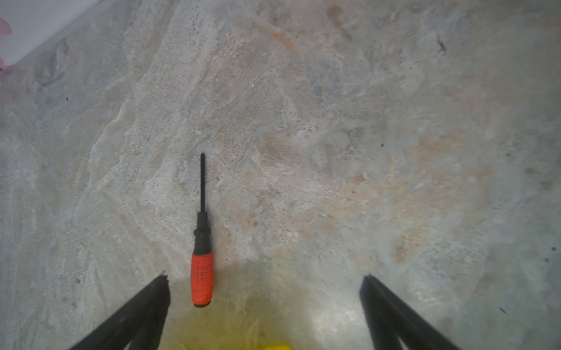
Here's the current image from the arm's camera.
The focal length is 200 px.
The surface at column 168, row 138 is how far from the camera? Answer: Around 189 mm.
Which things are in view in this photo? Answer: There is a screwdriver on a mottled grey surface, two dark gripper fingers, a bit of something yellow at the bottom edge, and part of a white and pink item in the top left corner.
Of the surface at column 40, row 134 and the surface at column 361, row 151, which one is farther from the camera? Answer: The surface at column 40, row 134 is farther.
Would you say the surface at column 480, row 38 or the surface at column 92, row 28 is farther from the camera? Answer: The surface at column 92, row 28 is further.
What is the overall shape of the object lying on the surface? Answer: It is long and straight, with a thin shaft and a thicker, rounded handle.
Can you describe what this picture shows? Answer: A screwdriver with a red and black handle lies on a grey, stone-like surface with brownish patches, seen from above with blurry dark gripper fingers at the bottom.
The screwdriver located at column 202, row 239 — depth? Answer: I'd estimate 175 mm.
